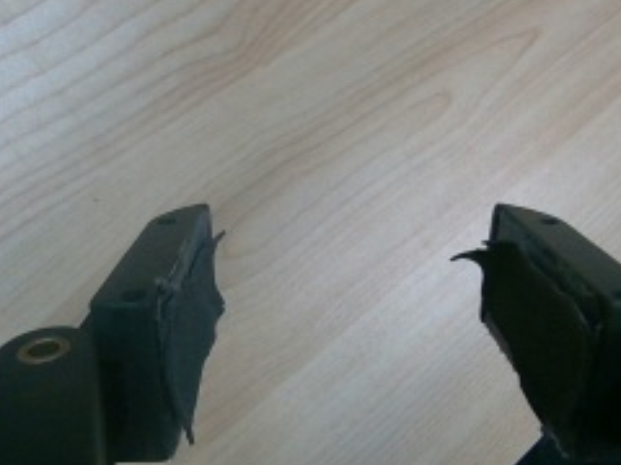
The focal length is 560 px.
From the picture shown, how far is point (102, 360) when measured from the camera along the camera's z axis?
7.7 cm

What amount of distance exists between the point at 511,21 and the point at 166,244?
187 mm

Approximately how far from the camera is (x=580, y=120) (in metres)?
0.229

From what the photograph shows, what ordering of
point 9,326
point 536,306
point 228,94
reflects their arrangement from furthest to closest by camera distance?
1. point 228,94
2. point 9,326
3. point 536,306

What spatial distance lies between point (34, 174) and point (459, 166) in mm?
148

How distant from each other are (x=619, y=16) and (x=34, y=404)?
0.263 m

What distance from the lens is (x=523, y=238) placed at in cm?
9.6

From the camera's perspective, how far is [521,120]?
222 millimetres

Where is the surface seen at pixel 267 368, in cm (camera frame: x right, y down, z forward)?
(-1.4, 4.6, 18.8)

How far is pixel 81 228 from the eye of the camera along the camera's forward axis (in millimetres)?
178

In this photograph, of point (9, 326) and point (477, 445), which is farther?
point (477, 445)

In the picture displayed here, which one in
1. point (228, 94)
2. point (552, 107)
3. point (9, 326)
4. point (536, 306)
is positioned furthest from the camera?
point (552, 107)

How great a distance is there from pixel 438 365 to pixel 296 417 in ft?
0.183

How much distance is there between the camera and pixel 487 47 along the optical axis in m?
0.221

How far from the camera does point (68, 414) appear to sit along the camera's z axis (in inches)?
2.41

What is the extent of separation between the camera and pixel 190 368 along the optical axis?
88 mm

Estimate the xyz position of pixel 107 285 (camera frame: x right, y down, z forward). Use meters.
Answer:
(-0.030, 0.008, 0.081)

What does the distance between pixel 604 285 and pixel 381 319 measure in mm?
125

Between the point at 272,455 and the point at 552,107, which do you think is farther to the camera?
the point at 552,107

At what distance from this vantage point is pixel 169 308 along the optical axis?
81 mm

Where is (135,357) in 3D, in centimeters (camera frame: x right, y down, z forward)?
(-2.4, 1.8, 7.7)

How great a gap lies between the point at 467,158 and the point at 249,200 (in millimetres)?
85

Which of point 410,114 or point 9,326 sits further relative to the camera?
point 410,114
